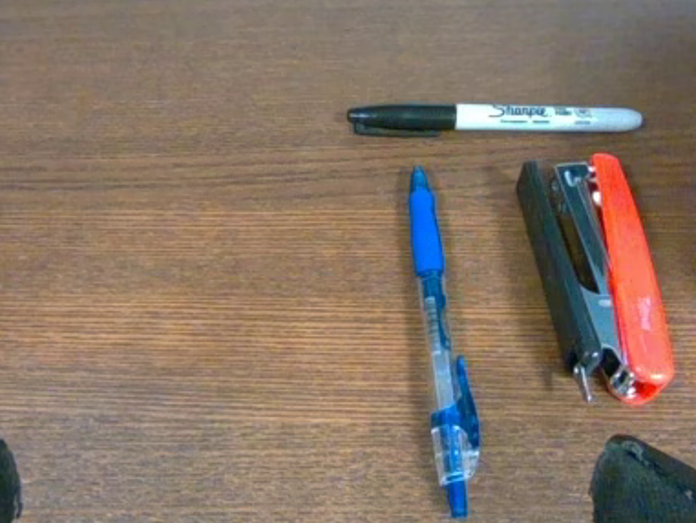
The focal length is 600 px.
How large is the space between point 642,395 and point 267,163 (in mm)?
180

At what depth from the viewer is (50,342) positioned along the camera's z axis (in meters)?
0.225

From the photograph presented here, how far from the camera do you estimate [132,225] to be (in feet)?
0.843

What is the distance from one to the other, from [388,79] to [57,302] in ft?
0.635

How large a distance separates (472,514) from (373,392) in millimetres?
51

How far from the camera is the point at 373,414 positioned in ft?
0.696

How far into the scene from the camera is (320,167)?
27.6cm

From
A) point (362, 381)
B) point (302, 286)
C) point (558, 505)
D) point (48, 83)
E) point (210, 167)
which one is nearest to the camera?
point (558, 505)

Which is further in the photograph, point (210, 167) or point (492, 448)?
point (210, 167)

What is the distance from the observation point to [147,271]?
0.244m

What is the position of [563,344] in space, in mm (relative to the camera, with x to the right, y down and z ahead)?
(78, 30, 221)

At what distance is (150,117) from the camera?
29.4 cm

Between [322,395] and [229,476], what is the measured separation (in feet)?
0.139

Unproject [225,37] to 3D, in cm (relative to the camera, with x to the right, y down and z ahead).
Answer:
(-6.9, -12.6, 33.0)

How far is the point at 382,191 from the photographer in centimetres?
26.8

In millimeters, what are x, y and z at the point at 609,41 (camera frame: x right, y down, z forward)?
(141, -119, 326)

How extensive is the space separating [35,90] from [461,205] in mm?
230

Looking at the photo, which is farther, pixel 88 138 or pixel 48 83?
pixel 48 83

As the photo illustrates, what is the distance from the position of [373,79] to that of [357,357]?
0.515 ft

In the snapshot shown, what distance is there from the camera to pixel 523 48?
0.324 m

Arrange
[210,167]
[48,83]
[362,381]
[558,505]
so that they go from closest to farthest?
[558,505] < [362,381] < [210,167] < [48,83]

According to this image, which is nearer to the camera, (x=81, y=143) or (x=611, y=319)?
(x=611, y=319)

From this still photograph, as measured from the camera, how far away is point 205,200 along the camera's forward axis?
26.5 centimetres
